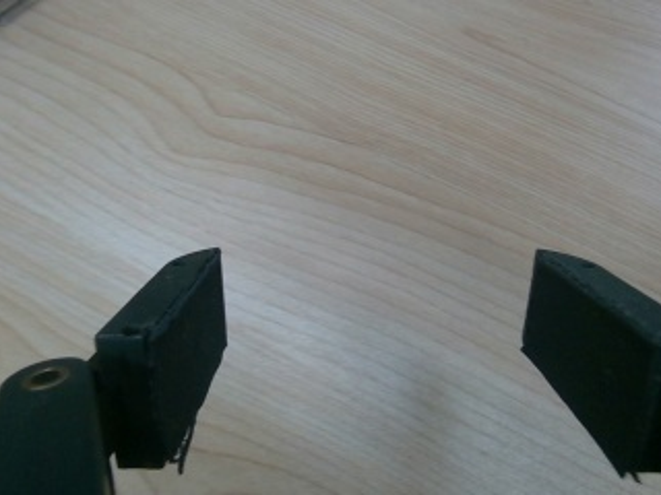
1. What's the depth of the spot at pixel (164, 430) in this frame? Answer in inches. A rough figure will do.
3
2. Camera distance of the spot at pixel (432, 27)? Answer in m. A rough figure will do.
0.22
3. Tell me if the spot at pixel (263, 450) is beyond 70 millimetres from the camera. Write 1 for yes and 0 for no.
1
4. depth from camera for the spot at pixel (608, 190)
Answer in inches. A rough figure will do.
7
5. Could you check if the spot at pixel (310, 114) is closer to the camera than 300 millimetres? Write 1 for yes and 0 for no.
1
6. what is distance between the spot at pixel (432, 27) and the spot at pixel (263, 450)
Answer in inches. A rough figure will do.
8
